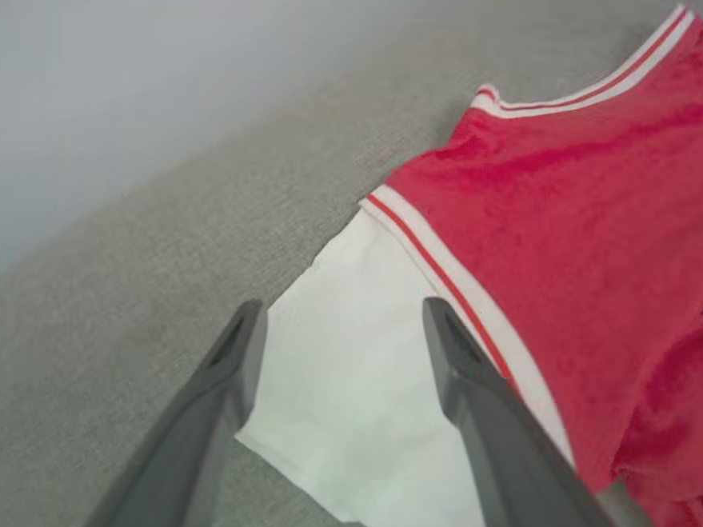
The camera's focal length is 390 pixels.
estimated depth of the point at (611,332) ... 7.3 inches
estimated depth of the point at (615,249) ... 8.0 inches
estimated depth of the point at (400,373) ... 7.7 inches
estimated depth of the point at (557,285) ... 7.9 inches
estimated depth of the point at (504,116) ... 9.7 inches
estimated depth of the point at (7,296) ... 8.6 inches
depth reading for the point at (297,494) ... 7.1 inches
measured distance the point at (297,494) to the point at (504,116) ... 9.5 inches
